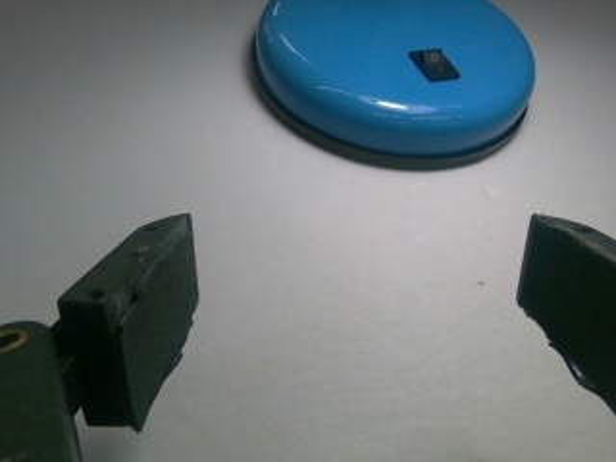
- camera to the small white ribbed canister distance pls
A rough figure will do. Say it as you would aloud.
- small white ribbed canister not visible
- Report the depth value at the point at (445, 370). A rough figure will do. Say it as you would aloud.
- thirteen centimetres
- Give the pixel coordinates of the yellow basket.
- not found
- What's the straight distance from the point at (324, 81) over to the small black rocker switch at pixel (434, 64)? A rough figure will do. Say it as you would aloud.
- five centimetres
- Let me check the distance from the point at (179, 118) to the point at (513, 58). A rough figure will do. Say it as you would aloud.
- sixteen centimetres
